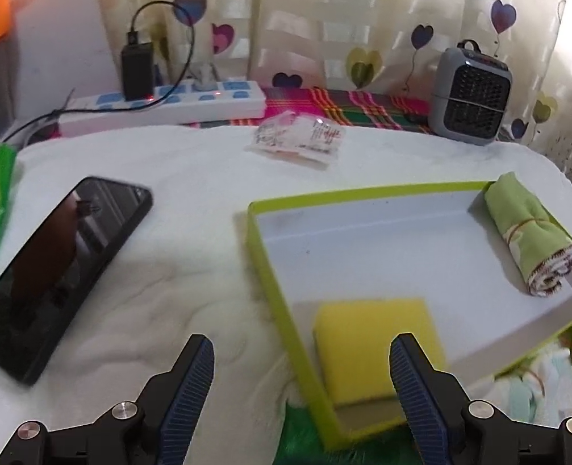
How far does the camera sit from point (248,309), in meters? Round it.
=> approximately 0.20 m
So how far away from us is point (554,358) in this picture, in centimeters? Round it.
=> approximately 15 cm
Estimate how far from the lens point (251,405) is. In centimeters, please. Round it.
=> approximately 16 cm
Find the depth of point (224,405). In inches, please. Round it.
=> approximately 6 in
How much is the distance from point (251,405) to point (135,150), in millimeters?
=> approximately 253 mm
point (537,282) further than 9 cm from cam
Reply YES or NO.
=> YES
